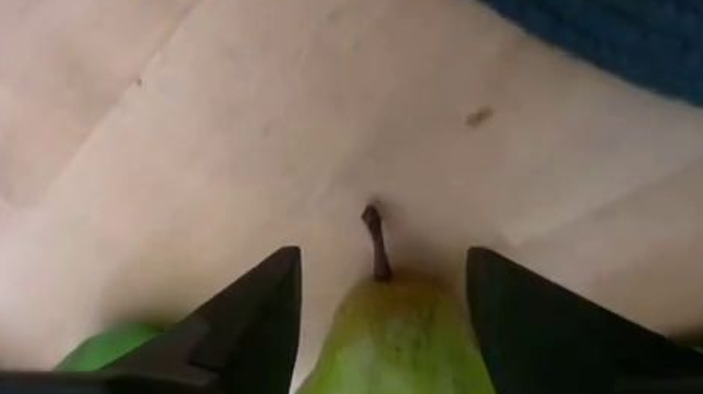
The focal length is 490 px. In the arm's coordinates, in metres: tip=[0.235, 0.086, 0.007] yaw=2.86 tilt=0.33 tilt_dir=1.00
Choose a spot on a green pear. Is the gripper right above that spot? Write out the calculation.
Green pear: at (390, 364)
Spot straight below the gripper: (385, 228)
Error right in the image ≈ 0.002 m
Error up in the image ≈ -0.018 m
Image right, in the arm's axes = (cos(yaw), sin(yaw)) = (cos(2.86), sin(2.86)) = (-0.961, 0.278)
Image up, in the arm's axes = (-sin(yaw), cos(yaw)) = (-0.278, -0.961)
Move = error right * image right + error up * image up = 0.002 * (-0.961, 0.278) + (-0.018) * (-0.278, -0.961) = (0.003, 0.018) m
Target = tip + move = (0.235, 0.086) + (0.003, 0.018) = (0.238, 0.104) m
Distance to move = sqrt(0.003^2 + 0.018^2) = 0.018 m
Lined up (within 0.02 m)? 0.018 < 0.02, so yes
